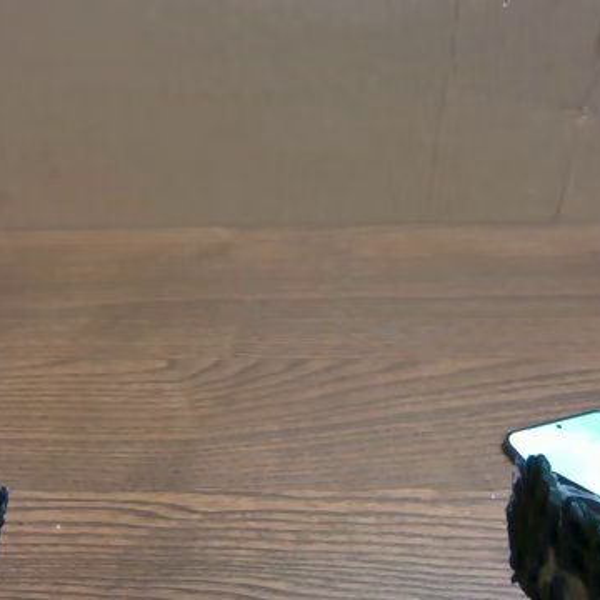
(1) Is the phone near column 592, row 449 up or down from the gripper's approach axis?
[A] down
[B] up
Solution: [A] down
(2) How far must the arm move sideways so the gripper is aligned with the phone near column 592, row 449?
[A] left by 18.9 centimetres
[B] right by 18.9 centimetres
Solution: [B] right by 18.9 centimetres
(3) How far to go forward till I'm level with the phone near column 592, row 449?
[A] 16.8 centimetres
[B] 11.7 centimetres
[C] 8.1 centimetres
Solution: [A] 16.8 centimetres
